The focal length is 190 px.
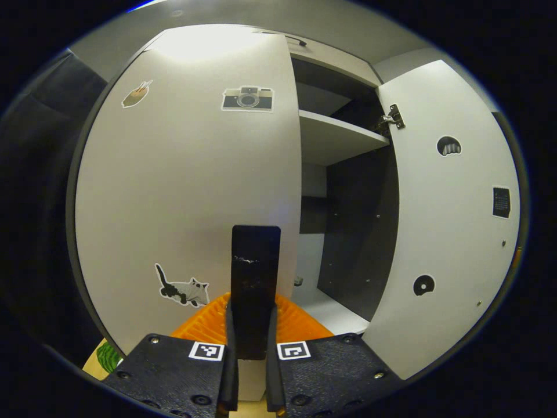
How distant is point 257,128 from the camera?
154 millimetres

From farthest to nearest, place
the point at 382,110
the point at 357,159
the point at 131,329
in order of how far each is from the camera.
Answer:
1. the point at 357,159
2. the point at 382,110
3. the point at 131,329

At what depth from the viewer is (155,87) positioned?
0.130m

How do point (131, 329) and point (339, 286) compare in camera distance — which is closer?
point (131, 329)

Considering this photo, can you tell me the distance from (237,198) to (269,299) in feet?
0.298

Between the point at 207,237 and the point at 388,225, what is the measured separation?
0.322 meters

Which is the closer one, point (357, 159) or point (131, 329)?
point (131, 329)

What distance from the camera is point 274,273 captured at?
114 mm

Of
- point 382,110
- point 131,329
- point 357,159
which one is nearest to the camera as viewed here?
point 131,329

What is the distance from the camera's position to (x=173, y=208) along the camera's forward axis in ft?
0.435

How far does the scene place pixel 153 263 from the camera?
125mm

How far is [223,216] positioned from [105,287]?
15.3cm

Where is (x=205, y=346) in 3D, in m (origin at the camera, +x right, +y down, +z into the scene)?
(-0.030, 0.071, 0.056)

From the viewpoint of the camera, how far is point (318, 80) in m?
0.293

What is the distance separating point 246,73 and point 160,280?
26.2cm

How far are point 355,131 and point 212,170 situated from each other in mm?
248

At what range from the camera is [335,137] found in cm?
30.3

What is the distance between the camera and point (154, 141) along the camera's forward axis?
0.422ft

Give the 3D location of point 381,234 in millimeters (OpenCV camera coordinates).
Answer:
(208, 57, 329)

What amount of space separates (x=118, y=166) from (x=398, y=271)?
1.324 feet

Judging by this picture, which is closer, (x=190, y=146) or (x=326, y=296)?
(x=190, y=146)

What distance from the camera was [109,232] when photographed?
113 millimetres

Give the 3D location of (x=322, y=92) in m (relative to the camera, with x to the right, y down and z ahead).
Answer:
(0.113, -0.301, 0.339)
